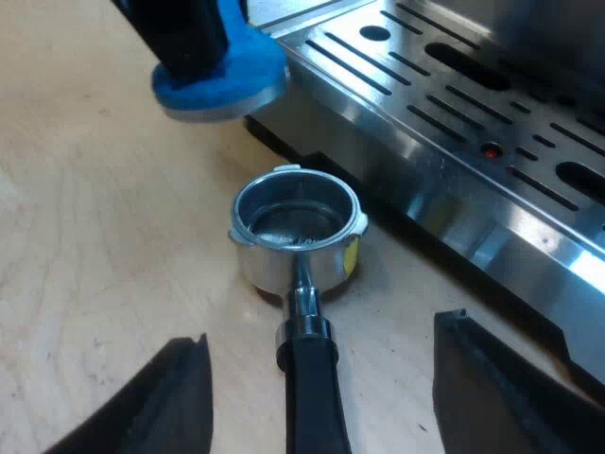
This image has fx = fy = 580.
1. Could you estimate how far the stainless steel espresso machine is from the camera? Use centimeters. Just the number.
29.2
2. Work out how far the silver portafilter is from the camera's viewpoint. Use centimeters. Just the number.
28.4
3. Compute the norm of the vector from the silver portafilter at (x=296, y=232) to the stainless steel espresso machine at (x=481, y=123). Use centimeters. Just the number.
10.8
